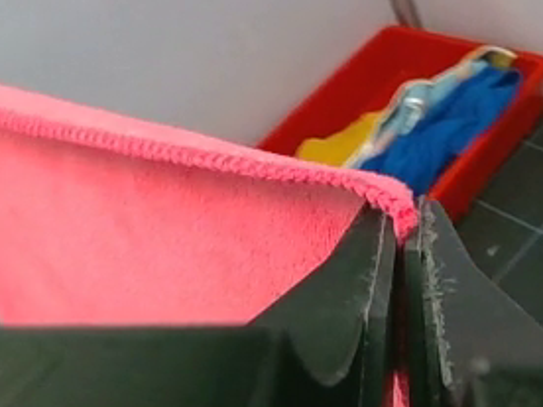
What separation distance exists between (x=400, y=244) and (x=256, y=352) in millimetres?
82

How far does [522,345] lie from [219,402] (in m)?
0.01

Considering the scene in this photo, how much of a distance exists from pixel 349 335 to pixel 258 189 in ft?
0.30

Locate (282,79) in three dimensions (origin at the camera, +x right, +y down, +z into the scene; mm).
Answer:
(15, -167, 1041)

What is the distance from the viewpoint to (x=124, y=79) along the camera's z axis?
919 millimetres

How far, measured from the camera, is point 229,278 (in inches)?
7.50

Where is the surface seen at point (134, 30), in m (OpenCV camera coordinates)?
(-0.153, -0.198, 0.903)

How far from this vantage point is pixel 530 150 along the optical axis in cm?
92.1

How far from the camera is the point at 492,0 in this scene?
37.45 inches

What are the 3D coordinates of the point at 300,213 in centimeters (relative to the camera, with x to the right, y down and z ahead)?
(0.6, 0.2, 16.2)

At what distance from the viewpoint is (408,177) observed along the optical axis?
0.87 metres

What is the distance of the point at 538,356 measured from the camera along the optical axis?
0.03 m

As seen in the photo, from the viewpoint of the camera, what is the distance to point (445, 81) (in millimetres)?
917

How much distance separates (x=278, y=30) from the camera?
1.01 metres

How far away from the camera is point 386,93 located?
3.603 feet
